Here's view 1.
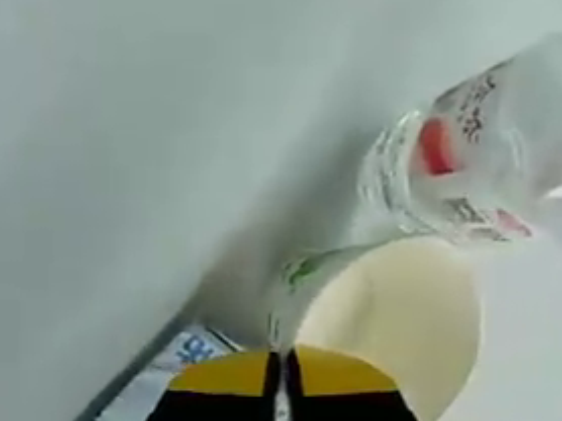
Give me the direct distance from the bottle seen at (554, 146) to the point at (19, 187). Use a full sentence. Taking depth into account, the bottle seen at (554, 146) and the point at (19, 187) are 8.1 inches apart.
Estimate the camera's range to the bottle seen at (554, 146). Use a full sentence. Measured from the camera, the bottle seen at (554, 146) is 3.2 inches away.
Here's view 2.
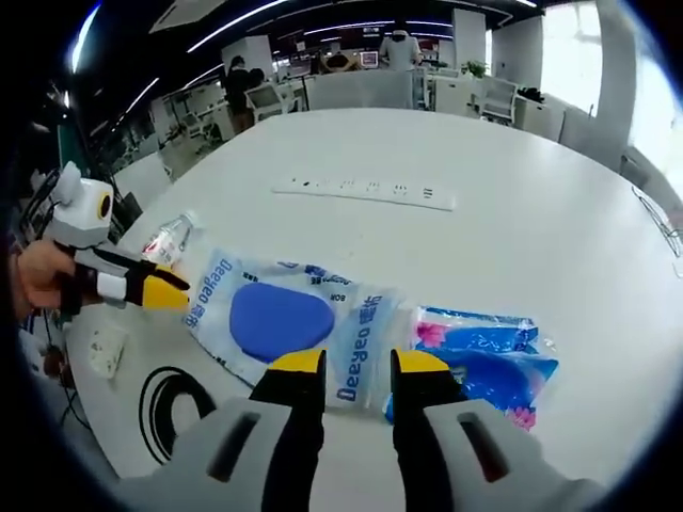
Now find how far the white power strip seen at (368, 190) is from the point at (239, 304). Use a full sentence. The actual distance between the point at (239, 304) and the white power strip seen at (368, 190) is close to 9.3 inches.
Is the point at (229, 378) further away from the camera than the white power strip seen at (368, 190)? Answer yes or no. No
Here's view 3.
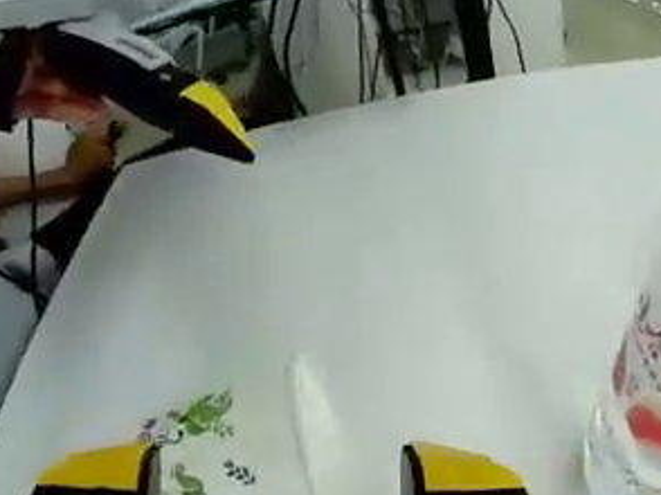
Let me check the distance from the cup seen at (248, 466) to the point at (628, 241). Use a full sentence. The vector from the cup seen at (248, 466) to the point at (628, 241) has a length of 9.5 inches.
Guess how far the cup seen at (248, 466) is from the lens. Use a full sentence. The cup seen at (248, 466) is at a depth of 5.6 inches.
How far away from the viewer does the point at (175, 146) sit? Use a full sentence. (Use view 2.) The distance between the lens and the point at (175, 146) is 132.0 inches.
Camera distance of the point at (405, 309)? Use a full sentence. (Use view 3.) The distance between the camera and the point at (405, 309) comes out to 9.9 inches.
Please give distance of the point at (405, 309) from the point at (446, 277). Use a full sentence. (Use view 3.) The actual distance between the point at (405, 309) and the point at (446, 277) is close to 1.2 inches.
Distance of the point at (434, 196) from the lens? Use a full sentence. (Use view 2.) The image puts the point at (434, 196) at a depth of 12.1 inches.
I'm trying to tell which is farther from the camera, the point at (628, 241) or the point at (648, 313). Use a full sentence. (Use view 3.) Comparing how far the point at (628, 241) and the point at (648, 313) are from the camera, the farther is the point at (628, 241).
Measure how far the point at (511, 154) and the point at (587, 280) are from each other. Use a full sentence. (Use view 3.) A string stretched from the point at (511, 154) to the point at (587, 280) would measure 5.2 inches.
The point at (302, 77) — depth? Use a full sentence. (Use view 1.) The estimated depth of the point at (302, 77) from the camera is 7.9 inches.
